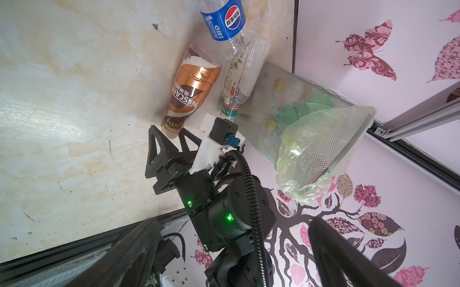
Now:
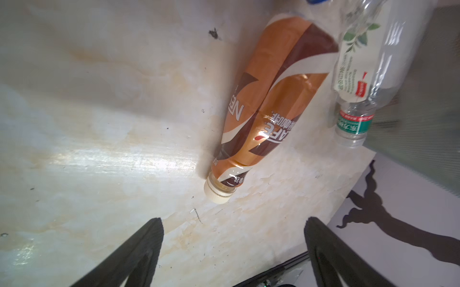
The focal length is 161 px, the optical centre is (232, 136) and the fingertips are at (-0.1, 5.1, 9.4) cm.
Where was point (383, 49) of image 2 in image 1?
[242, 74]
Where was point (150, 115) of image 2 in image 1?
[96, 58]
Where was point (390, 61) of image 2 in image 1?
[244, 81]
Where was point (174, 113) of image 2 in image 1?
[115, 63]
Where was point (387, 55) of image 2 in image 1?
[244, 78]
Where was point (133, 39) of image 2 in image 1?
[102, 8]
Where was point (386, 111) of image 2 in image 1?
[244, 108]
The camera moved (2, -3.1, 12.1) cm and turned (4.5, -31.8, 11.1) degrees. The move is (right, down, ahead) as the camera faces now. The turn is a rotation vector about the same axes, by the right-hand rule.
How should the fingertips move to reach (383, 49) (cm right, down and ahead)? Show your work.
Same point in image 1: (242, 74)
Lens distortion: small
Without the rotation = (242, 74) rotated by (-4.5, 31.8, -11.1) degrees = (329, 67)
Disparity in x = 329 - 383 = -54 px
Pixels from centre = 329 - 232 = 97 px
Depth = (focal length × move right - pixels from centre × move ahead) / disparity = (161 × 2 - 97 × 12.1) / (-54) = (322 - 1173.7) / (-54) = -851.7 / (-54) = 15.8 cm
Right of the camera ≈ 15.0 cm
Down from the camera ≈ -8.1 cm
From the fingertips = (right, down, depth) - fingertips = (15.0, -8.1, 15.8) - (-0.1, 5.1, 9.4) = (15.1, -13.2, 6.4) cm
Would closing now pinch that exact spot? no
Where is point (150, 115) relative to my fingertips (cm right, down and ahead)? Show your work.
Same point in image 1: (96, 58)
Lens distortion: small
Without the rotation = (96, 58) rotated by (-4.5, 31.8, -11.1) degrees = (202, 102)
Disparity in x = 202 - 150 = 52 px
Pixels from centre = 202 - 232 = -30 px
Depth = (focal length × move right - pixels from centre × move ahead) / disparity = (161 × 2 - (-30) × 12.1) / 52 = (322 - (-363)) / 52 = 685 / 52 = 13.2 cm
Right of the camera = (x - centre x) × depth / focal length = (150 - 232) × 13.2 / 161 = -6.7 cm
Down from the camera = (y - centre y) × depth / focal length = (115 - 136) × 13.2 / 161 = -1.7 cm
From the fingertips = (right, down, depth) - fingertips = (-6.7, -1.7, 13.2) - (-0.1, 5.1, 9.4) = (-6.6, -6.8, 3.8) cm
Would closing now pinch that exact spot? no
